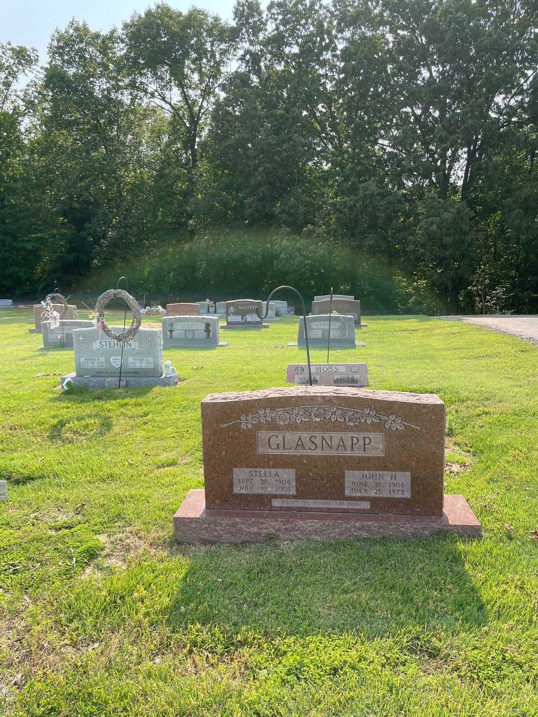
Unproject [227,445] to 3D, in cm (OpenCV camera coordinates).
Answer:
(-28, 59, 354)

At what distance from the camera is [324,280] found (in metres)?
30.0

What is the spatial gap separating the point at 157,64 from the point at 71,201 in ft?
34.3

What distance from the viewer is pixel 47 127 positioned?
34.6 metres

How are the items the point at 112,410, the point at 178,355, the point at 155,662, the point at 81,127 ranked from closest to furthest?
the point at 155,662
the point at 112,410
the point at 178,355
the point at 81,127

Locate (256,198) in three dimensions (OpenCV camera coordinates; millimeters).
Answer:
(-681, -8943, 28922)

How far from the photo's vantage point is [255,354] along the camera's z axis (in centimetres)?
1115

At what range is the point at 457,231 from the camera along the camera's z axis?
78.2 feet

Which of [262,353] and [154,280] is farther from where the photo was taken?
[154,280]

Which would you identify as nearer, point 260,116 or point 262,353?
point 262,353

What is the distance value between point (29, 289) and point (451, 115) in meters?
27.9

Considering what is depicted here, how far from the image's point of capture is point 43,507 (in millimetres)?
4012

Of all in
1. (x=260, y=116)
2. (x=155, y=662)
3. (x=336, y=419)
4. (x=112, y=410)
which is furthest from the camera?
(x=260, y=116)

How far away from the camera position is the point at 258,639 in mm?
2555

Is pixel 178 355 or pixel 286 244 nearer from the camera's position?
pixel 178 355

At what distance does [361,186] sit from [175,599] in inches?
986

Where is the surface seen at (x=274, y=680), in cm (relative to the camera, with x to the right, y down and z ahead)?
(2, 143, 230)

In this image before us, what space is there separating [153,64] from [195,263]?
13340 millimetres

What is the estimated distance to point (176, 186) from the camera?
33.1m

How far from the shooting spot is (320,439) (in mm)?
3467

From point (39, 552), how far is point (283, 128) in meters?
28.6

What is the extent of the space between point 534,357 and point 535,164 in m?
21.4

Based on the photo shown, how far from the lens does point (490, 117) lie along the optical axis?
961 inches
